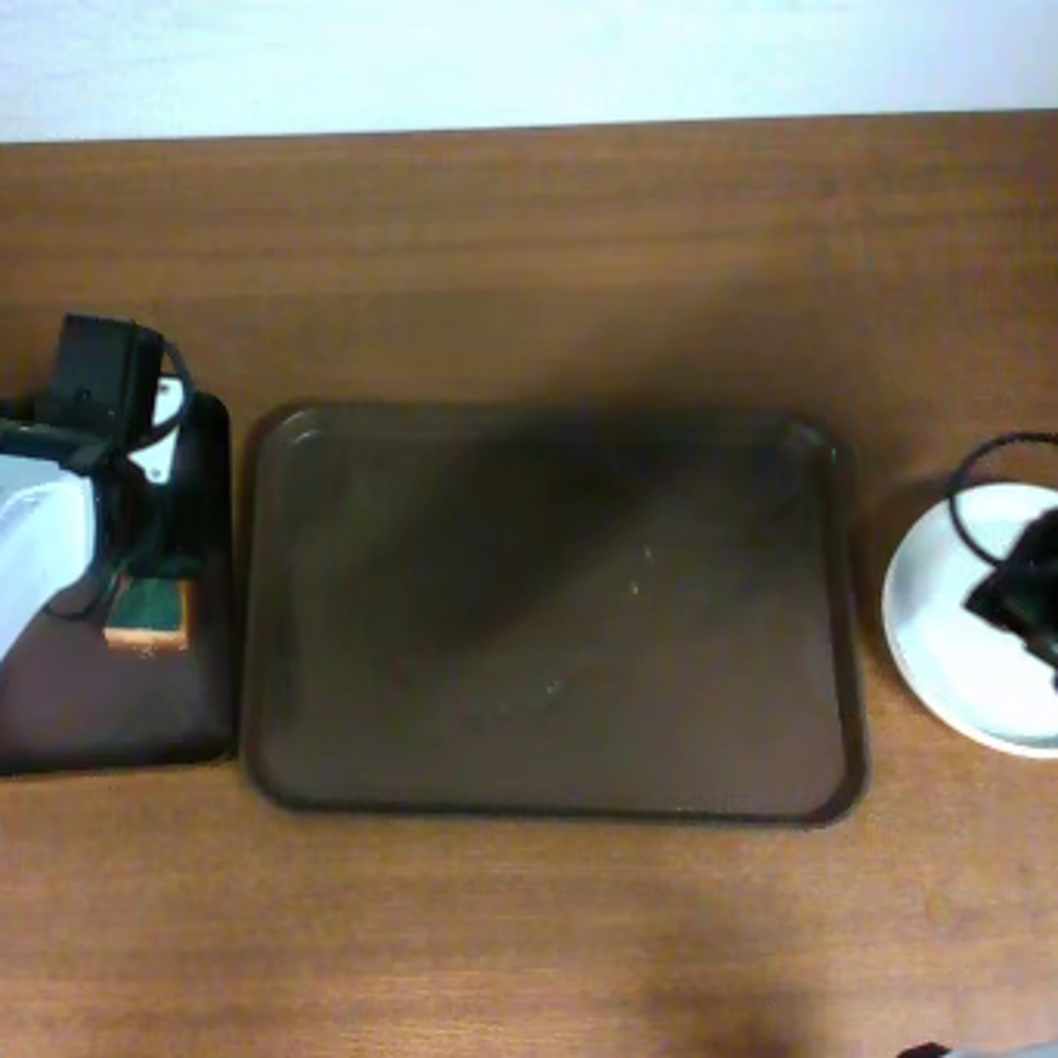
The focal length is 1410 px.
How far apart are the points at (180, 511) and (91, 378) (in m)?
0.14
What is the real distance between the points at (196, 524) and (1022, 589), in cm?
46.9
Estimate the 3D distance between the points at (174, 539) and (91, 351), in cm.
15.3
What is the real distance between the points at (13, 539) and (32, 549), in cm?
1.8
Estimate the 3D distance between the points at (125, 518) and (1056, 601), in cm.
49.6
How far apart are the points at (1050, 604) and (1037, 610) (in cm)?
0.8
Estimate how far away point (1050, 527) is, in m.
0.76
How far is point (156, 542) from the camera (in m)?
0.85
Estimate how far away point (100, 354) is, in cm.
74.5
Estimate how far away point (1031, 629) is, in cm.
76.8
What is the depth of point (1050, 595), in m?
0.76
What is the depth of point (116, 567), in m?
0.86
